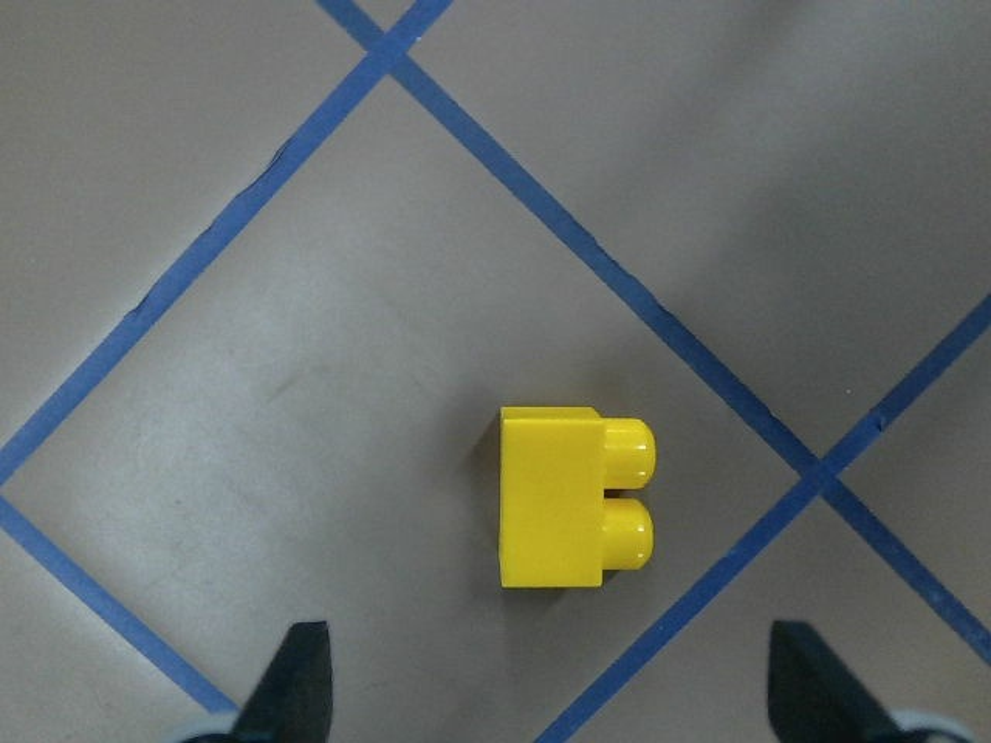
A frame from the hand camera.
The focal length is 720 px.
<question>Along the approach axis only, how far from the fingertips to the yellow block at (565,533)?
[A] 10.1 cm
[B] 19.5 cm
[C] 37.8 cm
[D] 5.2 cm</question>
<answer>[A] 10.1 cm</answer>
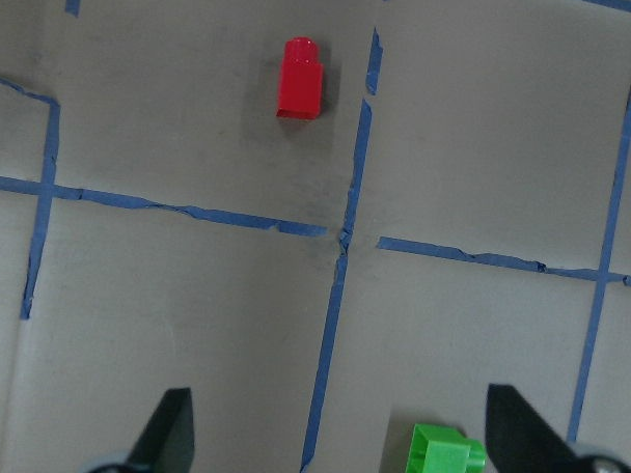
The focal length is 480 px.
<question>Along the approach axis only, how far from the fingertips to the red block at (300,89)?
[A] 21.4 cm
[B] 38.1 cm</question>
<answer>[A] 21.4 cm</answer>
